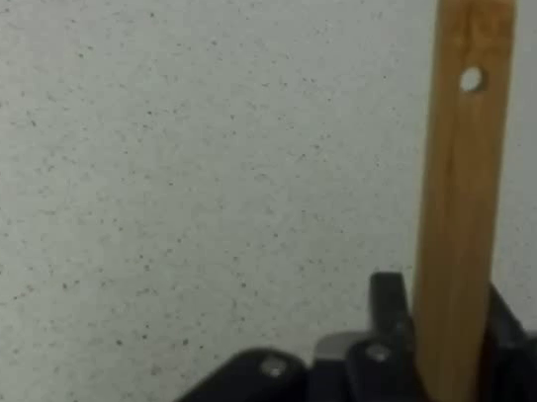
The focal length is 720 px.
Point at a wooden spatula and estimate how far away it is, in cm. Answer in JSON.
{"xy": [464, 176], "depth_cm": 13.1}
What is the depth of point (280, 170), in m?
0.351
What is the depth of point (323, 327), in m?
0.331
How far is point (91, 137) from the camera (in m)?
0.300
